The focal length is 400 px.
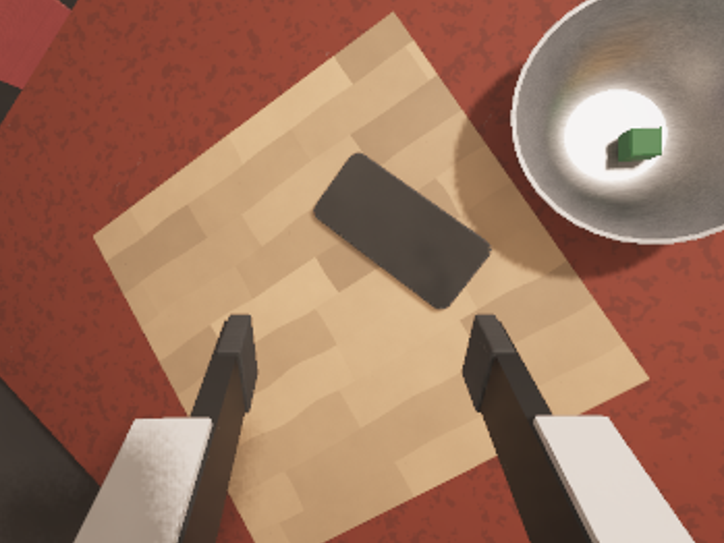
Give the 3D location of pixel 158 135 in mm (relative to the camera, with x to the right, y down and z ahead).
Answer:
(-216, -144, 400)

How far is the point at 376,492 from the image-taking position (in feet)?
1.25

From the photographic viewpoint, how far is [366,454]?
1.252ft

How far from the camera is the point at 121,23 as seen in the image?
0.40 metres

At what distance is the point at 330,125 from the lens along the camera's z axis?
371mm

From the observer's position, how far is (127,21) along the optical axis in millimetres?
400

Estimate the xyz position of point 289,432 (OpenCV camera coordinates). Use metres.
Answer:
(-0.073, 0.154, 0.392)

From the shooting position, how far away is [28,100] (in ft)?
1.39

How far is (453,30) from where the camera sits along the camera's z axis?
1.151 ft

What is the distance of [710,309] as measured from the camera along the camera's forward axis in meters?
0.33
